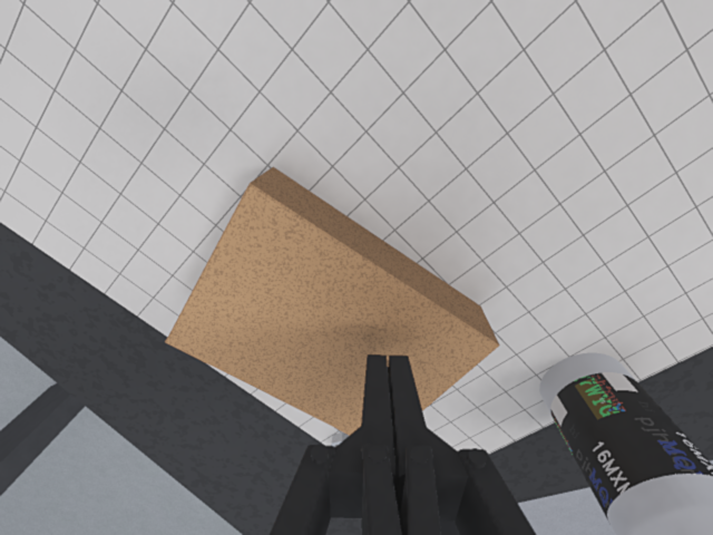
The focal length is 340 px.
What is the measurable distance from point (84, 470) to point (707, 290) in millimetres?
2617

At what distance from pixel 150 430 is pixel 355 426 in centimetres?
16.8

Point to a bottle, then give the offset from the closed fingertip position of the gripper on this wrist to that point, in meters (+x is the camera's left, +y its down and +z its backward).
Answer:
[628, 449], offset (-0.103, 0.035, -0.012)

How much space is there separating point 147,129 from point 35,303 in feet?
0.450

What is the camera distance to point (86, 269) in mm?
182

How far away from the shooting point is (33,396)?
159.4 centimetres

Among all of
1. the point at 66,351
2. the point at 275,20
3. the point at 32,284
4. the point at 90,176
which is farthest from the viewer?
the point at 66,351

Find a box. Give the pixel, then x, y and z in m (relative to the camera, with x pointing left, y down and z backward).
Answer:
(322, 307), at (0.015, 0.017, -0.144)

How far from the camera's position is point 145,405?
233 millimetres

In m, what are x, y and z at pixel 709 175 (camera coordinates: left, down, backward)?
(-0.149, -0.039, -0.142)

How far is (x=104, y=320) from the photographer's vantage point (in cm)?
20.1

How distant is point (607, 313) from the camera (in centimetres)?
17.6

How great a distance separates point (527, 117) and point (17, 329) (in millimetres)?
304

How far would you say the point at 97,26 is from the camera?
0.131 m

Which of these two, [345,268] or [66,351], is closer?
[345,268]

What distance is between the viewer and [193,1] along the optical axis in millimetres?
125

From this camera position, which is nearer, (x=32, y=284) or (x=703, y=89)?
(x=703, y=89)

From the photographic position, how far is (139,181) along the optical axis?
15.8cm

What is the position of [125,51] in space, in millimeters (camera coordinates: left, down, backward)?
(92, -86, -134)
